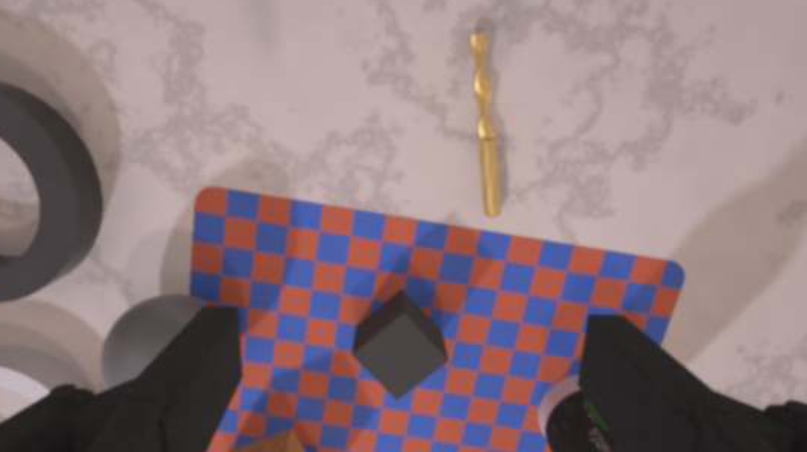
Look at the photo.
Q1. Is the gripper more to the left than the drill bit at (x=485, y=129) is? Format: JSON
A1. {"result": true}

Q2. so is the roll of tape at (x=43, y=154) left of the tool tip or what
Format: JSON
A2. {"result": true}

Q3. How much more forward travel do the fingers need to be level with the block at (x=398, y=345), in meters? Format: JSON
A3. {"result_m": 0.106}

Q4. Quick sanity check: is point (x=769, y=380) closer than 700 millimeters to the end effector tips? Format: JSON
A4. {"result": true}

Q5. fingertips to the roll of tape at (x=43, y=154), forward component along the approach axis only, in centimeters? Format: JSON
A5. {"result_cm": 12.1}

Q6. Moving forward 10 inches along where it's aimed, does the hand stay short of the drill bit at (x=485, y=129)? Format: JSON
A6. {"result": false}

